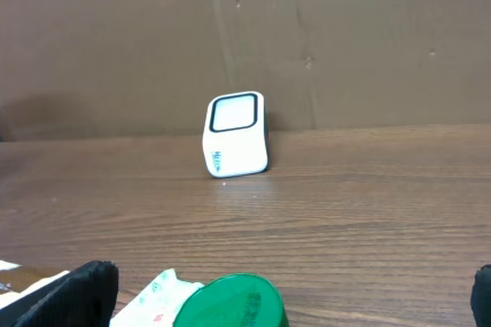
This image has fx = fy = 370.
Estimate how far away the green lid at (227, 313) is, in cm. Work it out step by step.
Real span: about 6.4 cm
Opposite edges: (178, 313), (285, 313)
Span in pixels = 285 - 178 = 107 px
Depth = focal length * real span / span in pixels = 370 * 6.4 / 107 = 22.1 cm
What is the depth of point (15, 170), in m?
0.701
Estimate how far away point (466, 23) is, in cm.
52.1
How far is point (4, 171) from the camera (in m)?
0.705
